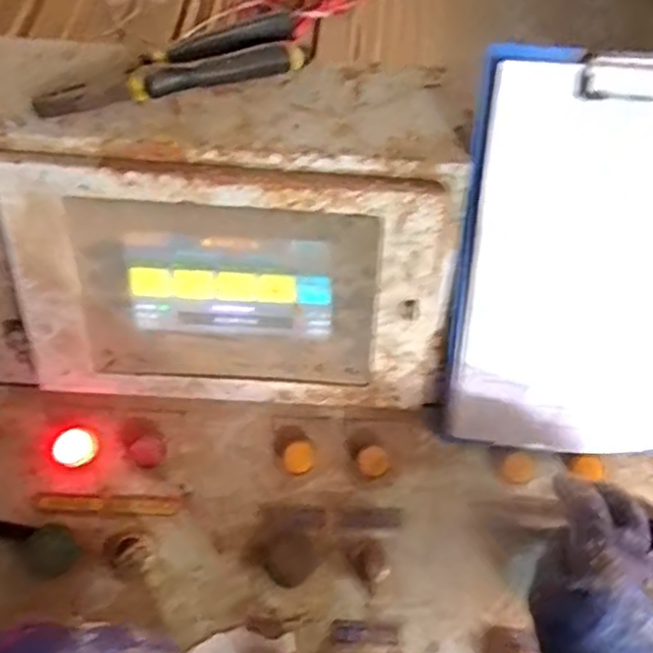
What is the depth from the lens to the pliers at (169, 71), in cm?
47.3
